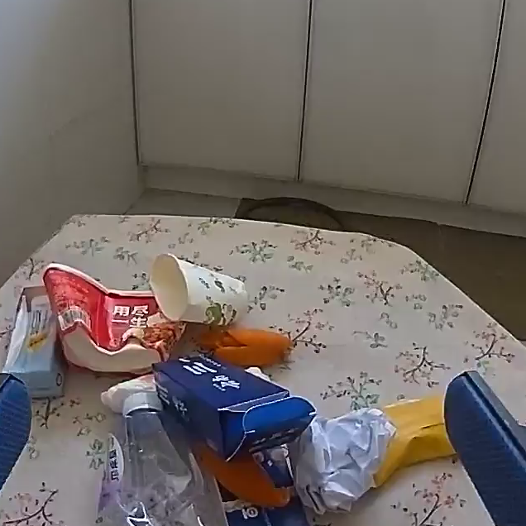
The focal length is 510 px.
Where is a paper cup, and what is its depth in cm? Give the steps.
Position in the image: (192, 293)
Edge pixels: (186, 321), (206, 267)
Size in the image = √((206 - 186)² + (321 - 267)²) = 58 px
Real size ≈ 5.4 cm
Depth = focal length · real size / size in the image = 510 · 5.4 / 58 = 47.5 cm
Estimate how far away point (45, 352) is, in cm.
44.0
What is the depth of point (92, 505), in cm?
33.5
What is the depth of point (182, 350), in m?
0.462
